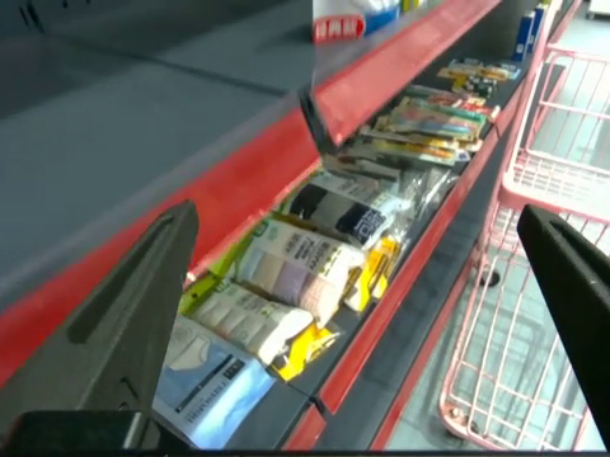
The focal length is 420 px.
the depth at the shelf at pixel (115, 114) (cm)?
about 26.8 centimetres
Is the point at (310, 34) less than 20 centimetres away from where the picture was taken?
no
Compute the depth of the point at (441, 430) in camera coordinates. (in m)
about 0.993 metres
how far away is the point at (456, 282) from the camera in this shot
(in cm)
about 120.6 centimetres
